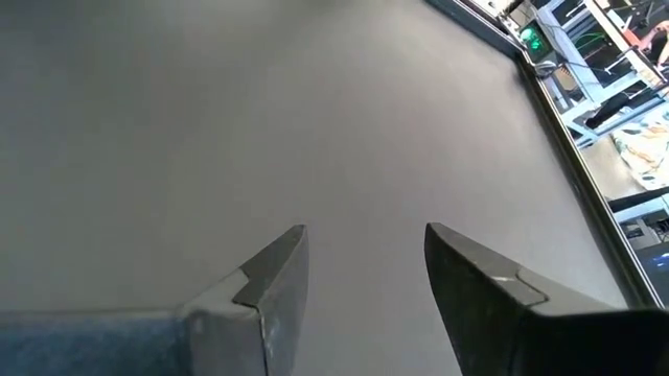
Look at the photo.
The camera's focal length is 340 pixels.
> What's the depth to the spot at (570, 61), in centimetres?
Approximately 283.1 centimetres
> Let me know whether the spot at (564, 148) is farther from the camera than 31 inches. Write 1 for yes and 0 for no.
0
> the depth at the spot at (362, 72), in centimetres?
Approximately 31.9 centimetres
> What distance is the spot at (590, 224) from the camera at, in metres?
Approximately 0.431 metres
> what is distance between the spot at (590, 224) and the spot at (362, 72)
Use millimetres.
Approximately 356 millimetres
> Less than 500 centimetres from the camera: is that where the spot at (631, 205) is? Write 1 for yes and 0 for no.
1
